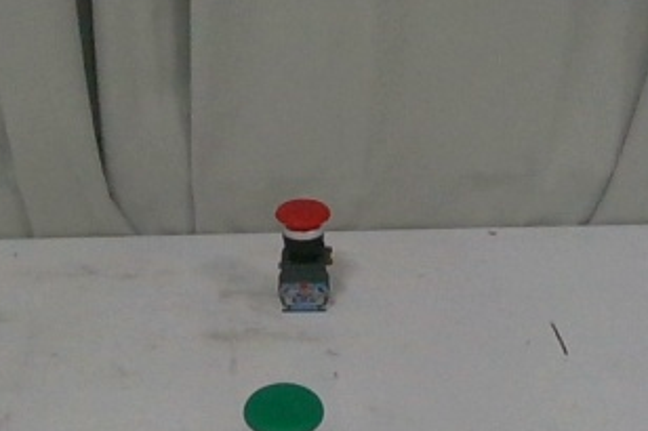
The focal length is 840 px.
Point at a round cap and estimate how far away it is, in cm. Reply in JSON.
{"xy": [299, 215], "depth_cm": 57.6}
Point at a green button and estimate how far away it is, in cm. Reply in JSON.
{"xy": [285, 411], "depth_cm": 39.4}
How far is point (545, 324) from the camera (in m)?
0.58
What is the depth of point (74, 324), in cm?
60.2
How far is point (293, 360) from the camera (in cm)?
55.5
